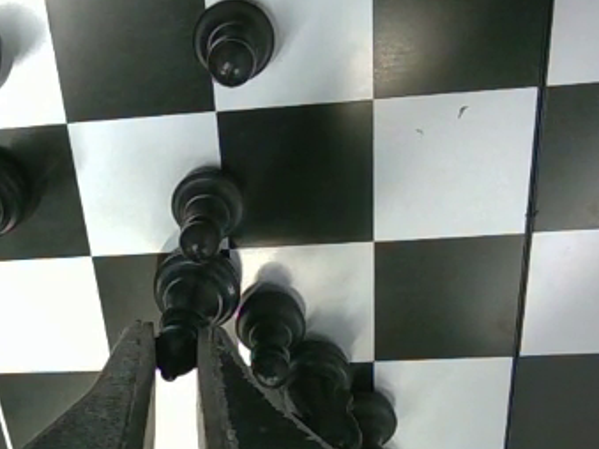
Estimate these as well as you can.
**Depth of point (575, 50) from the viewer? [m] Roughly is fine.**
0.15

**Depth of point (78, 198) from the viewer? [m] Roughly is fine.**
0.16

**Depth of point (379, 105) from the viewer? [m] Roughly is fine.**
0.16

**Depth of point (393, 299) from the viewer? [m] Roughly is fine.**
0.18

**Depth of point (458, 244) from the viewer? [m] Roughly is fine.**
0.17

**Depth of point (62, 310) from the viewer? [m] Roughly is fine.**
0.18

